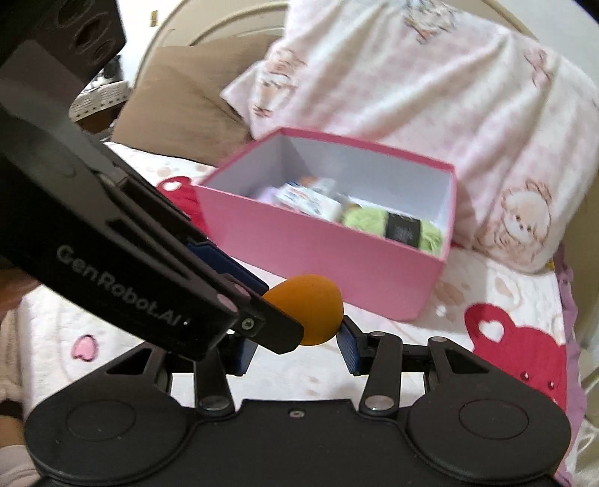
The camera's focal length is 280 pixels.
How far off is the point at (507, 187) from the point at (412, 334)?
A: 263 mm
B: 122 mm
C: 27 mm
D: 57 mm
A

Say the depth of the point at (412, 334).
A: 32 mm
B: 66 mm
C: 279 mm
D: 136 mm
C

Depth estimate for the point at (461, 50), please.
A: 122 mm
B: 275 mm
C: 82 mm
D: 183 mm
B

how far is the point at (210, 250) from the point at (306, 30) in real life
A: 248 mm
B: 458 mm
B

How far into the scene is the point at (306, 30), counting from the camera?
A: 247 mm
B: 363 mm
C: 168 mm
B

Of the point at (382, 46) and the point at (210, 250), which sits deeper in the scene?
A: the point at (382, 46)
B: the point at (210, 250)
A

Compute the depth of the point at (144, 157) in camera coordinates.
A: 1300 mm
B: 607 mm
B

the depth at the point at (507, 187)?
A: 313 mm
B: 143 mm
A

